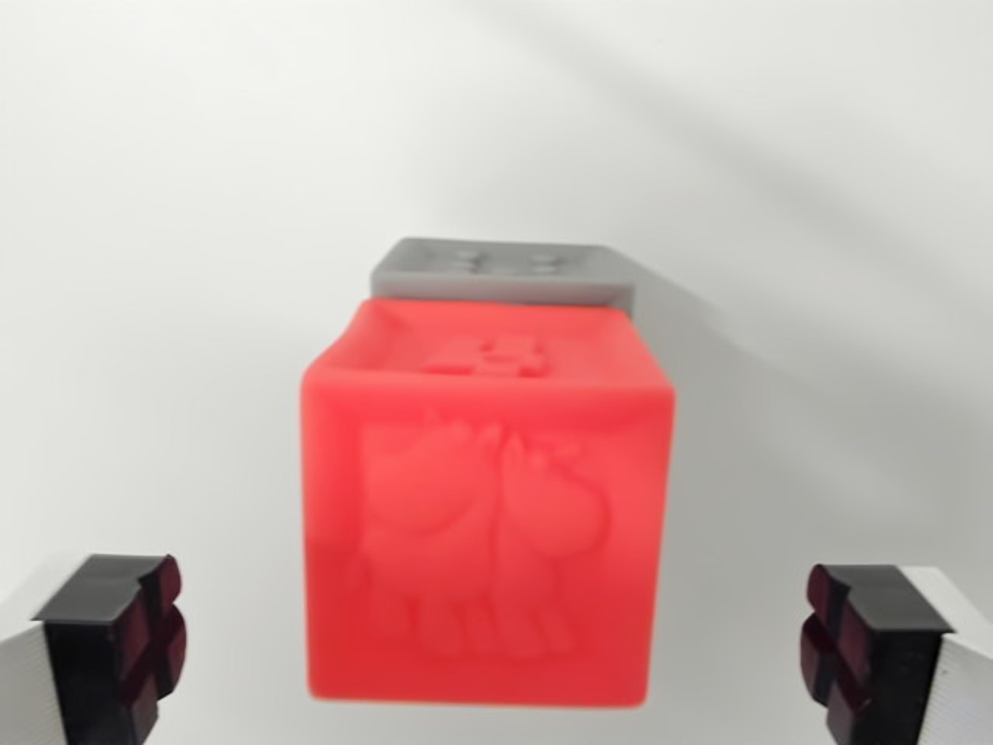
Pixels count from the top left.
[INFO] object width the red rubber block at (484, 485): 52 mm
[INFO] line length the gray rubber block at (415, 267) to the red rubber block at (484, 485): 67 mm
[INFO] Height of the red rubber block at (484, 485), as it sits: 103 mm
